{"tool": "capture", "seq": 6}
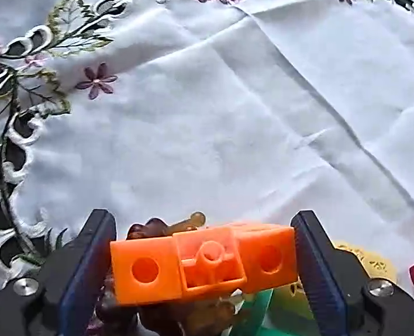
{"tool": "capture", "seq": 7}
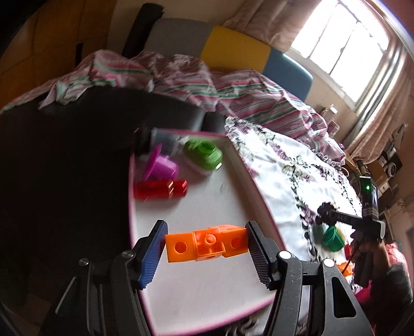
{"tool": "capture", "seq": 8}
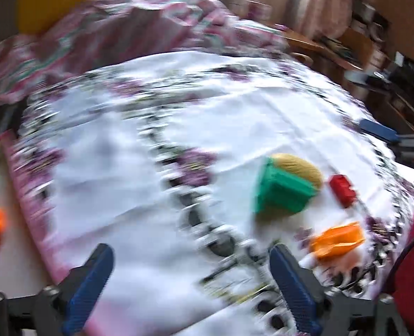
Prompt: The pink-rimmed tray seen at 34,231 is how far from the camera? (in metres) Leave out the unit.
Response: 0.153

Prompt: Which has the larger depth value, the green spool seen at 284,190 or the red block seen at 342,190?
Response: red block

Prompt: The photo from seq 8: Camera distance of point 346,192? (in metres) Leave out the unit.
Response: 0.247

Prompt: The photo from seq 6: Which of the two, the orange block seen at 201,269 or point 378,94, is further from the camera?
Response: point 378,94

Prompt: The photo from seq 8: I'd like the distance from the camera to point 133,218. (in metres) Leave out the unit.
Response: 0.192

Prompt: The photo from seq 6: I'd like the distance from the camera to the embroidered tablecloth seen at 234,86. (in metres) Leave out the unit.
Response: 0.252

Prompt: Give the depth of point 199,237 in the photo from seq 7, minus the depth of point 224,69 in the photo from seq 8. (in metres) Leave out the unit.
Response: -0.341

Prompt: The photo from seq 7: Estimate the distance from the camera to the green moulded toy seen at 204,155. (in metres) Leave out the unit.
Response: 0.250

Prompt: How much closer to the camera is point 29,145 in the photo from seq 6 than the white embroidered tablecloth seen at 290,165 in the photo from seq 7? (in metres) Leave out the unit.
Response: 0.196

